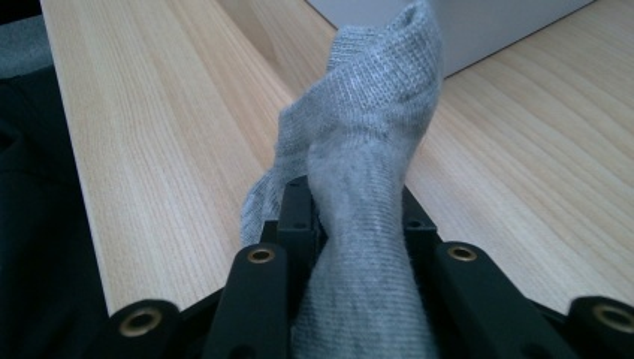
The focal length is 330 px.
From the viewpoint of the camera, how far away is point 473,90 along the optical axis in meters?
0.18

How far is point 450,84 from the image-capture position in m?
0.18

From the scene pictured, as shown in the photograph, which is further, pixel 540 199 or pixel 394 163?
pixel 540 199

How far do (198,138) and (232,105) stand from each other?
0.03 metres

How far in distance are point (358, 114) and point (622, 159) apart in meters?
0.15

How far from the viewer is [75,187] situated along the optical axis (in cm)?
22.1

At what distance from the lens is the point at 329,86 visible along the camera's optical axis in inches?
3.54

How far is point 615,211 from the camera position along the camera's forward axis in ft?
0.45

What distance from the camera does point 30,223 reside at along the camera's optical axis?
193 millimetres

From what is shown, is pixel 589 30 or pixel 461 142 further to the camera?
pixel 589 30

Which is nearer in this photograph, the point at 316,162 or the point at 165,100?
the point at 316,162

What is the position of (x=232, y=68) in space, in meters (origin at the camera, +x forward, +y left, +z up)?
(0.197, 0.051, 0.067)

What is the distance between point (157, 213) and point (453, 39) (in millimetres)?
164

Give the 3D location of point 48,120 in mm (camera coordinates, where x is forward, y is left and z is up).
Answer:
(256, 212, 47)

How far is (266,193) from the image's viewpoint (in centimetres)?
13.2

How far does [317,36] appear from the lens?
8.16 inches

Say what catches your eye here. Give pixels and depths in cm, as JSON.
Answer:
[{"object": "crumpled grey knitted sock", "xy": [359, 172], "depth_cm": 7.8}]

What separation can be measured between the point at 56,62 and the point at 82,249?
0.402 ft
